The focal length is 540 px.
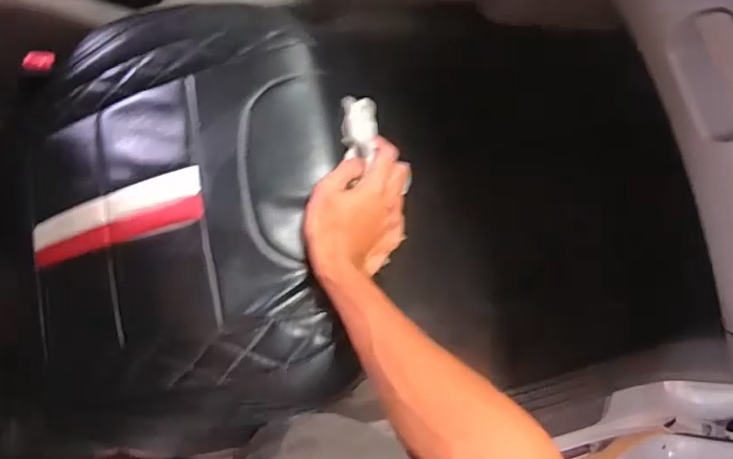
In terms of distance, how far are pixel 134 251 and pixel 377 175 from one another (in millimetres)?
264

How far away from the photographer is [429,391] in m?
0.350

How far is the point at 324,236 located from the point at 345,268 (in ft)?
0.144

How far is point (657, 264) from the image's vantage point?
94.2 cm

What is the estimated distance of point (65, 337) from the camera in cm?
52.0

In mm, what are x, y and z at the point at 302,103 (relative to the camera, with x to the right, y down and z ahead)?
(-68, -132, 551)

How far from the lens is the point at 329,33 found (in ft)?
2.279

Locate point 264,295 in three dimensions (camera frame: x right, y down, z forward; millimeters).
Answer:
(-97, 62, 504)

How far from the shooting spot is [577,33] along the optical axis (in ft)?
2.531

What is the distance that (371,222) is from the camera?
20.19 inches

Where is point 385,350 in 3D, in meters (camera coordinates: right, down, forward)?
(0.014, 0.091, 0.397)

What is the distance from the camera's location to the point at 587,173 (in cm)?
87.8

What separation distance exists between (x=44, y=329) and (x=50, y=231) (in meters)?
0.112

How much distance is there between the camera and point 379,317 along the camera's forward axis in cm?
42.2

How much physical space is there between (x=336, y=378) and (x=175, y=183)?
10.03 inches

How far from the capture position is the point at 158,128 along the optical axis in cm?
54.2
